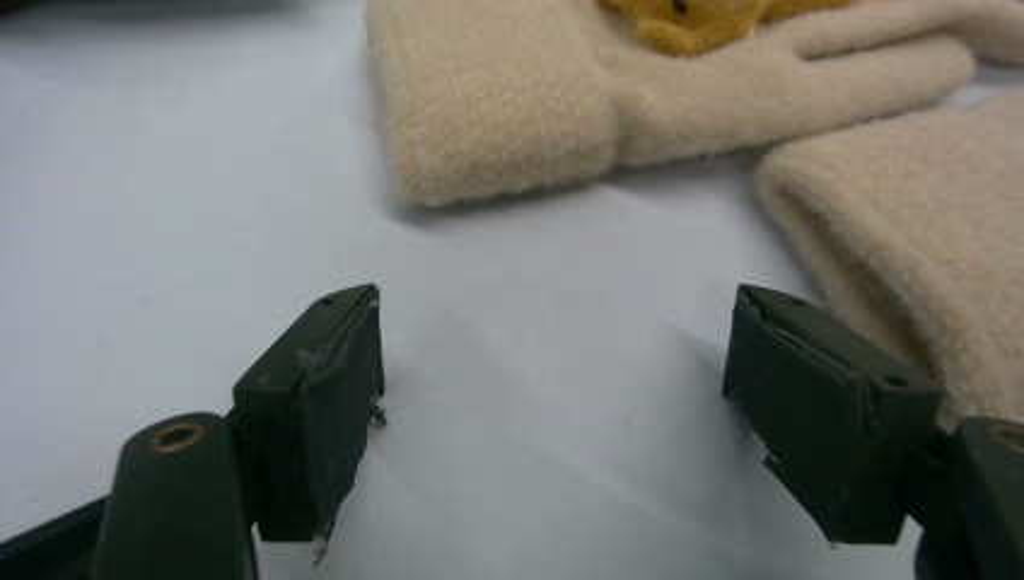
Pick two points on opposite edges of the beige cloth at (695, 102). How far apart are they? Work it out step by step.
Physical span: about 13.7 cm
Edges: (382, 102), (923, 102)
Apparent span = 923 - 382 = 541 px
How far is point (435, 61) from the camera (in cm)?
12.5
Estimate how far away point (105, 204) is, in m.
0.13
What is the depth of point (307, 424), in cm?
6.3
